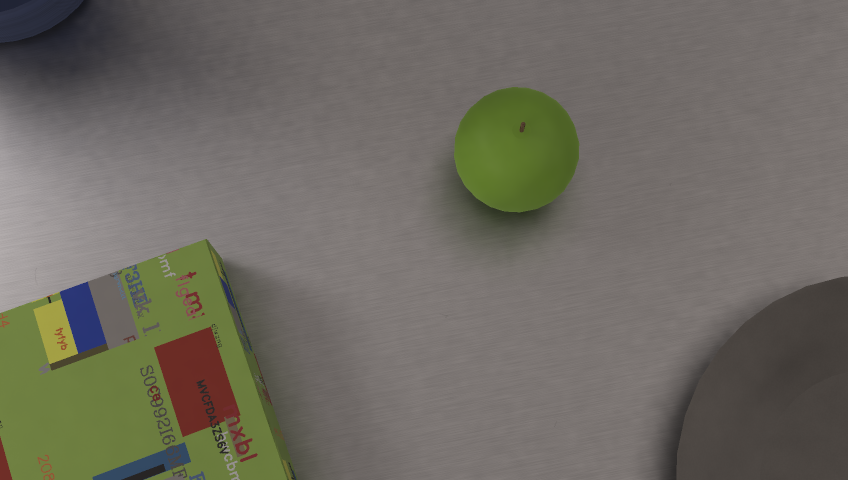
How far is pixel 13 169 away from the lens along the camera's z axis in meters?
0.663

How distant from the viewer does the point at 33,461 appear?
571 mm

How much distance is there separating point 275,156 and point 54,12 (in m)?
0.165

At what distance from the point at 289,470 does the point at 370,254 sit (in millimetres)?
139

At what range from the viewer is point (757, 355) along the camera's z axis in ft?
2.033

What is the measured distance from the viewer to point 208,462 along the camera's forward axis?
57.1cm

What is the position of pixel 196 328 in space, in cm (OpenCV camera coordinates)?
(-12.4, 4.8, 58.9)

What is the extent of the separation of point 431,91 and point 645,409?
0.767 ft

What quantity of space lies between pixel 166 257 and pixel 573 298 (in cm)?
23.8

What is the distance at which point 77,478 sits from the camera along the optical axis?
569 millimetres

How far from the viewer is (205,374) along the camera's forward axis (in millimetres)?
583

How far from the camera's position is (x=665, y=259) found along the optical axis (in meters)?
0.651

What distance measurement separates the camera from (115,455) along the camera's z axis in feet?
1.877

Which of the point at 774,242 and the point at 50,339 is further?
the point at 774,242

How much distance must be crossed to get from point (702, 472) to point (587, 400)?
0.075m

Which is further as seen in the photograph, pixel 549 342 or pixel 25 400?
pixel 549 342

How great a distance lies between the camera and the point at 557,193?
0.621 m

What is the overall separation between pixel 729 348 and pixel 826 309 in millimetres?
64

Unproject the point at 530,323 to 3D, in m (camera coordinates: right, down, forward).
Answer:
(0.063, 0.050, 0.641)

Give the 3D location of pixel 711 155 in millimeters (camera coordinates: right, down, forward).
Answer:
(178, -52, 668)
